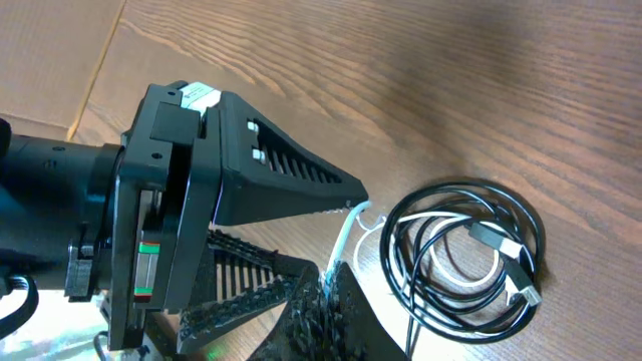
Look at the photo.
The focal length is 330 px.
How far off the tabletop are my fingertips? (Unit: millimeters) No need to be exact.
About 240 millimetres.

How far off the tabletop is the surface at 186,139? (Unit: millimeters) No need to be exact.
About 253 millimetres.

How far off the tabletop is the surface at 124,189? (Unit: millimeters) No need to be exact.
About 273 millimetres.

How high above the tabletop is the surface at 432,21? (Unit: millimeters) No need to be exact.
About 0 millimetres.

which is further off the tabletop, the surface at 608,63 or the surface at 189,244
The surface at 189,244.

